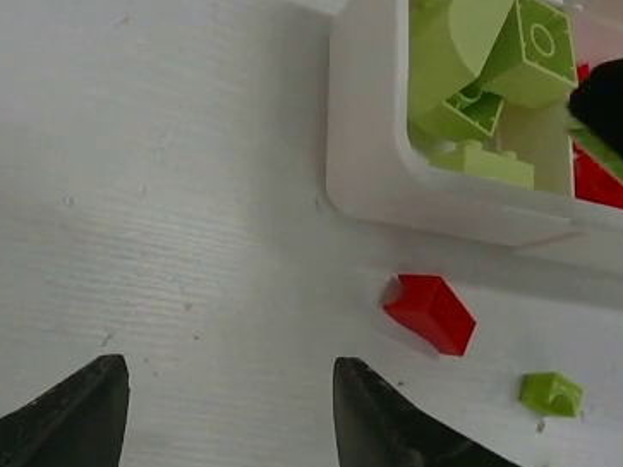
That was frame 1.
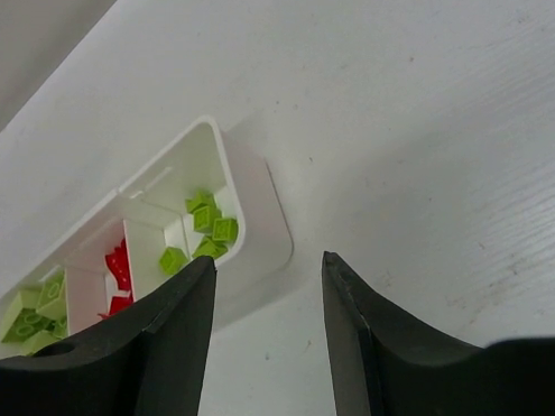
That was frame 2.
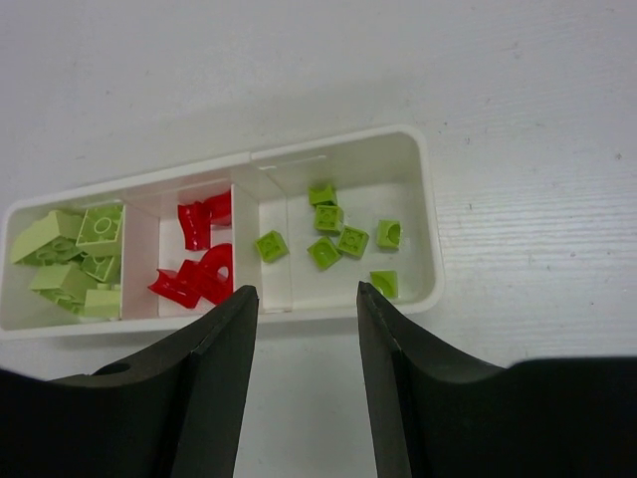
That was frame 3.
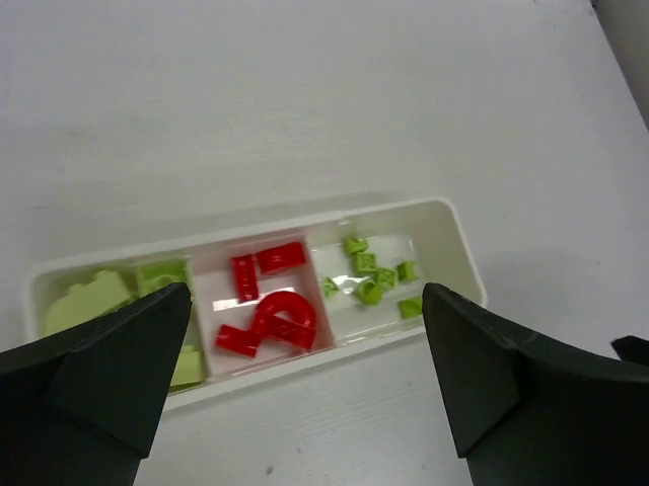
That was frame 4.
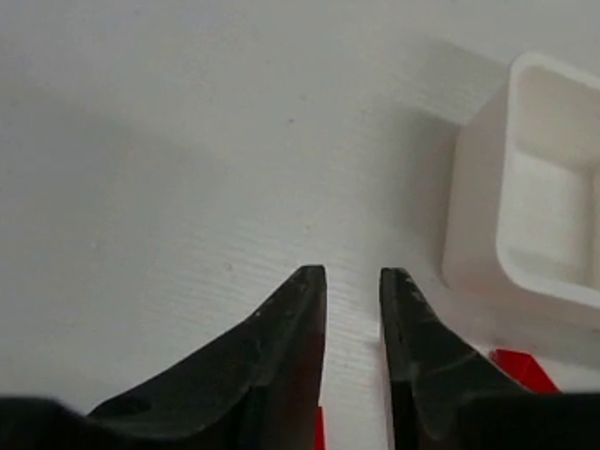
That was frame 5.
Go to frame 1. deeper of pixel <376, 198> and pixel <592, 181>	Pixel <592, 181>.
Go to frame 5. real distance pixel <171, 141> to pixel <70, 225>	0.049m.
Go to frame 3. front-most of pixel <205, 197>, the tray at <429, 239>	The tray at <429, 239>.
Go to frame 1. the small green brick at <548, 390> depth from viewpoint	0.265m.
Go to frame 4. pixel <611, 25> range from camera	0.585m.
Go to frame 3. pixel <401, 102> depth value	0.274m.
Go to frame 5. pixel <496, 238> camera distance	0.234m.
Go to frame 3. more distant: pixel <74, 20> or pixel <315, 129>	Pixel <74, 20>.
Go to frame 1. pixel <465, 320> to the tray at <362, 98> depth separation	0.034m.
